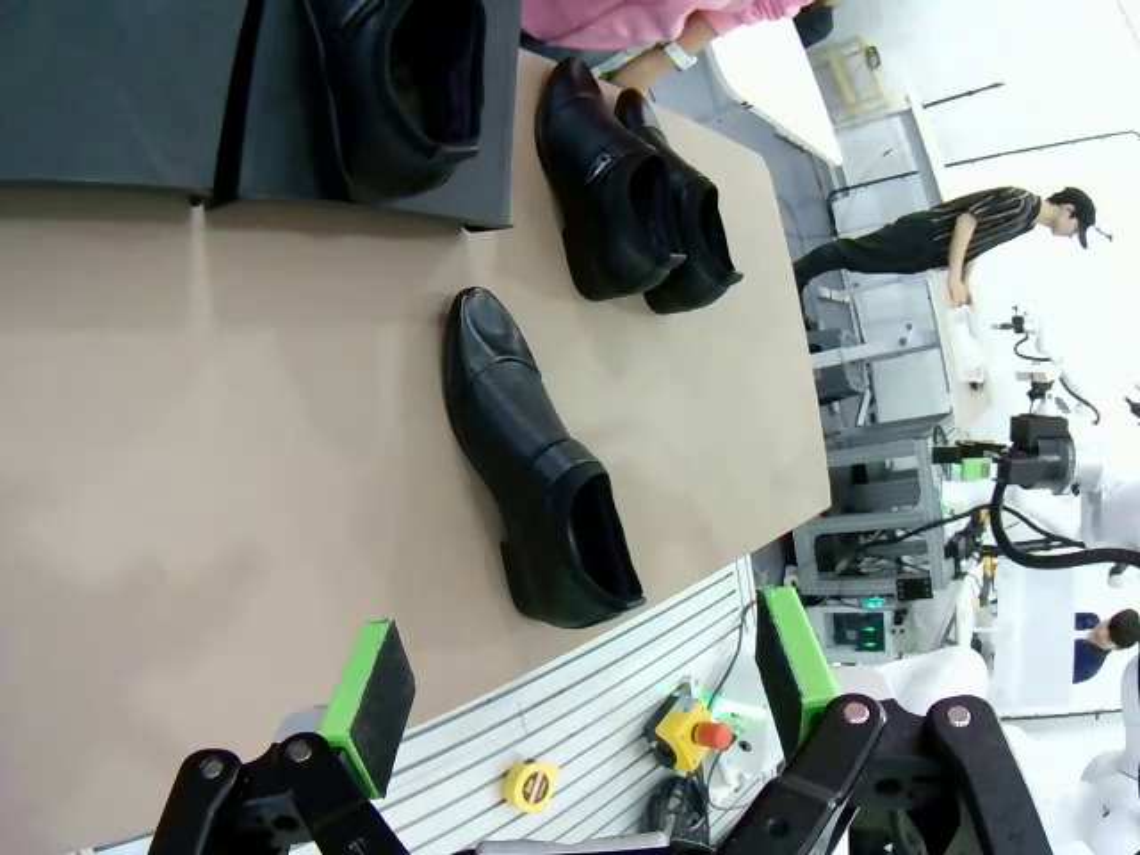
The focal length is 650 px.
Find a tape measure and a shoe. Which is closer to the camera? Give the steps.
Tape measure: pixel (528, 788), depth ≈ 64.7 cm
Shoe: pixel (572, 578), depth ≈ 44.9 cm
Comparison: 44.9 < 64.7
Closer: shoe
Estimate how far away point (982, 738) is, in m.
0.081
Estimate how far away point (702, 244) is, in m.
0.640
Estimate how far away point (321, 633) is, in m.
0.392
